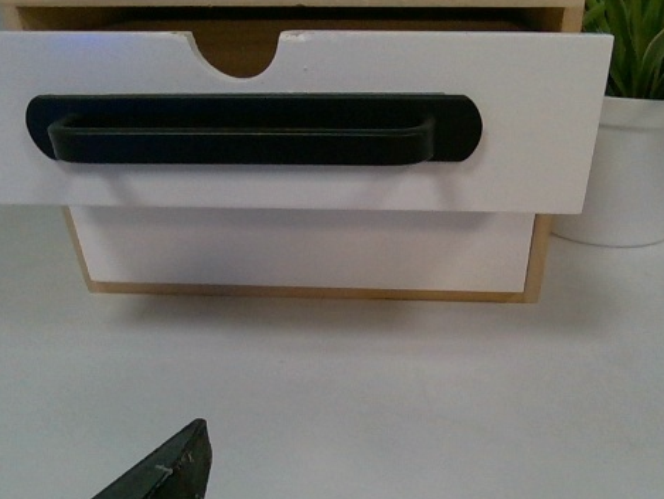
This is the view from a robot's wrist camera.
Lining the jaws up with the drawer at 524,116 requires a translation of 2.1 inches to the right and 0.7 inches up.
